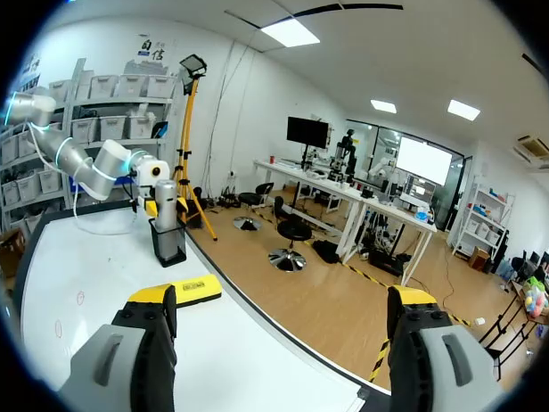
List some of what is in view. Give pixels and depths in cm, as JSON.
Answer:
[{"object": "probe", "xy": [166, 199], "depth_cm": 34.3}, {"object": "eraser", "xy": [195, 291], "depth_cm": 31.2}]

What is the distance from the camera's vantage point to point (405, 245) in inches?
103.92

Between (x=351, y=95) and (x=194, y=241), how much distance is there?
15.412ft

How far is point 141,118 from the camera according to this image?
131.6 cm

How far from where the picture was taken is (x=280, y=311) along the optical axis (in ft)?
3.893

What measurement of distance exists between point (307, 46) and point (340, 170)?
223.1 centimetres

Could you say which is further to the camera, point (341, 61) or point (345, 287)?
point (341, 61)

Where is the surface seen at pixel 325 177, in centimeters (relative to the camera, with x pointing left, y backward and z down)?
(-59.0, -210.2, -33.6)

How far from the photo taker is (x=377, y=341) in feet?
3.025

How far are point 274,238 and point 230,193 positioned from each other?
4.194ft

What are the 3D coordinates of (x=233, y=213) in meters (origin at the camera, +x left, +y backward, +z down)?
(0.573, -2.617, 0.106)

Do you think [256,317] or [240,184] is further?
[240,184]

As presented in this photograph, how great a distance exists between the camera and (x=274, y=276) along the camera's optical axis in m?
1.554

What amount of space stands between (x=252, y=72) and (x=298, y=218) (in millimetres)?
2491

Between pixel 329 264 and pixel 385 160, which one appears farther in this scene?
pixel 385 160

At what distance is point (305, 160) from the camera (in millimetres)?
2909

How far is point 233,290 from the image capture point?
1.220ft

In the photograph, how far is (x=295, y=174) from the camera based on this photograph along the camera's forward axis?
2147mm
